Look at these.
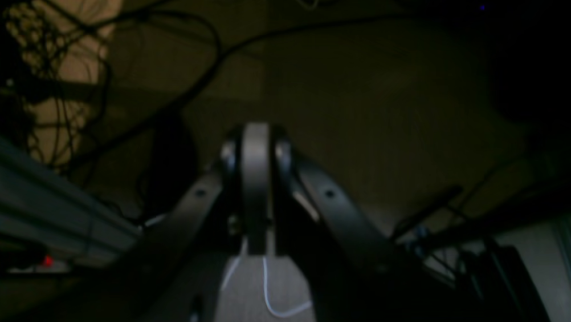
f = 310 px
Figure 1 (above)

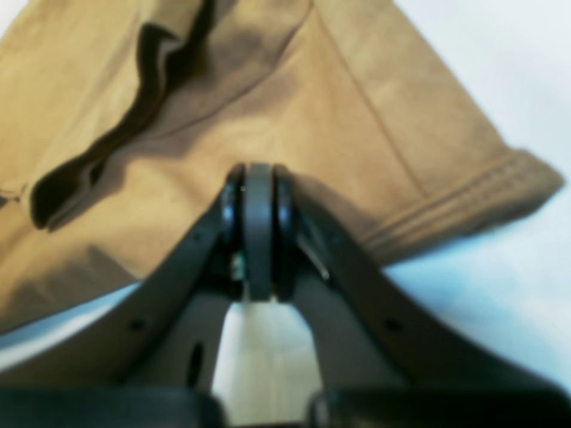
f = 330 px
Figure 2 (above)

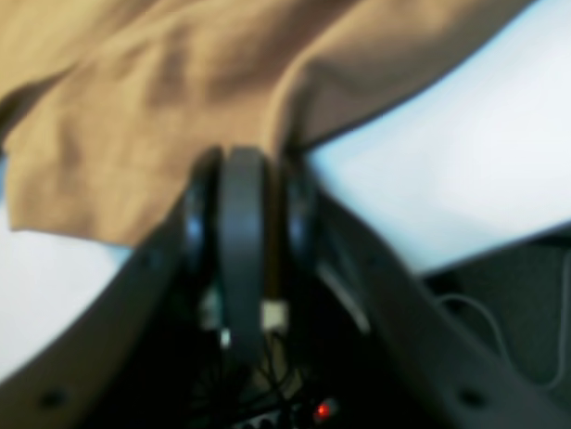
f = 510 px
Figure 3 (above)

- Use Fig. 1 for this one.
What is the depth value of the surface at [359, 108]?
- 100.4 cm
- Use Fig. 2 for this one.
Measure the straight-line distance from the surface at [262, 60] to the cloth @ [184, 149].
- 5.4 cm
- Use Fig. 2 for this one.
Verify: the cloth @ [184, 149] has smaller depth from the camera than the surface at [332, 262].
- no
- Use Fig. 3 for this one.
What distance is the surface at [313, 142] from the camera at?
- 12.5 cm
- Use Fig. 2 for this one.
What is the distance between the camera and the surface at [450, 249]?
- 10.3 cm
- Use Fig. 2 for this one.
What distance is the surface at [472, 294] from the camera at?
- 10.2 cm
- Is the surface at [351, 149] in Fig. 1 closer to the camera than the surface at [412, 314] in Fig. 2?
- no
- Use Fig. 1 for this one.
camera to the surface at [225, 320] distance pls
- 73.6 cm
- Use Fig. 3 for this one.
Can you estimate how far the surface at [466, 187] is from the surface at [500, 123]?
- 1.5 cm
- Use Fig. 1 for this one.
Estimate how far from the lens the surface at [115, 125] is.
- 87.8 cm
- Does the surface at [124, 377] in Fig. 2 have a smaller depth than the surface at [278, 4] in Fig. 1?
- yes
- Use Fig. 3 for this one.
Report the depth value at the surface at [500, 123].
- 11.3 cm
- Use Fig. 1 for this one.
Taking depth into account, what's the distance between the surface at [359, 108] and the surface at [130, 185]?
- 71.8 cm
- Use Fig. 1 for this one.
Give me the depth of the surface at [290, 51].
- 104.6 cm
